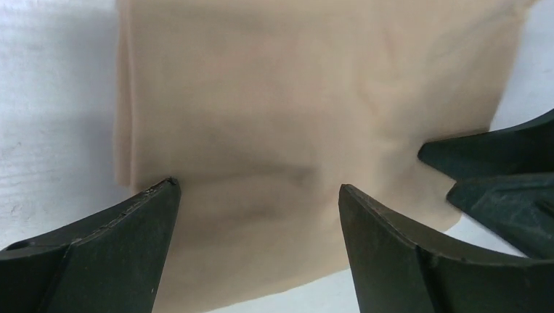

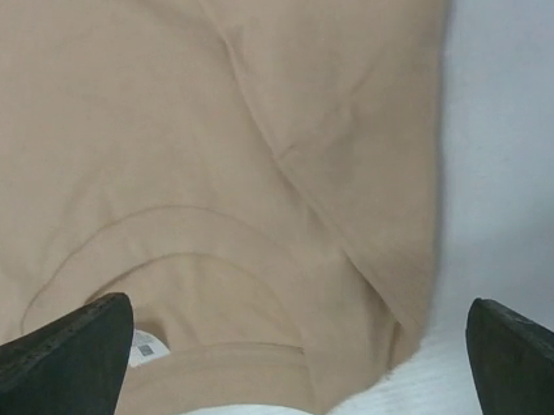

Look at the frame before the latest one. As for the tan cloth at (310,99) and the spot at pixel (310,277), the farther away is the spot at pixel (310,277).
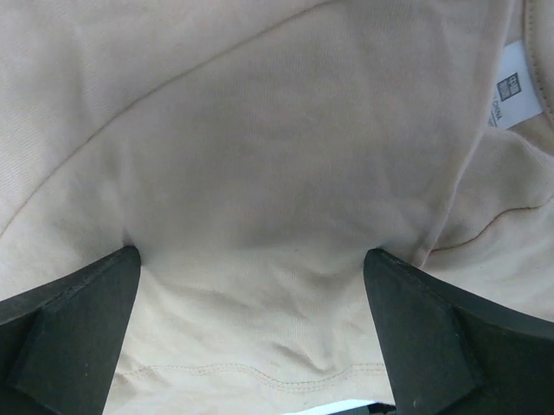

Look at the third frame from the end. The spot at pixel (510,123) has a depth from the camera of 0.33m.
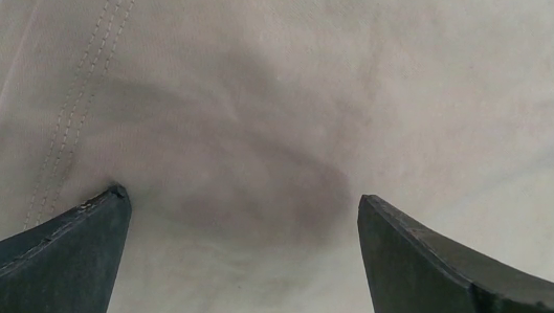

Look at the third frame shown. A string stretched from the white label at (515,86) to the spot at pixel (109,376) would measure 0.15m.
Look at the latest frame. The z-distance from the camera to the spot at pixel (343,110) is 0.17m.
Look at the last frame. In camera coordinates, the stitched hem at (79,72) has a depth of 0.13m.
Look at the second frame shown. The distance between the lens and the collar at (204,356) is 0.27m.
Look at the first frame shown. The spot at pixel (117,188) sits 0.16m from the camera.
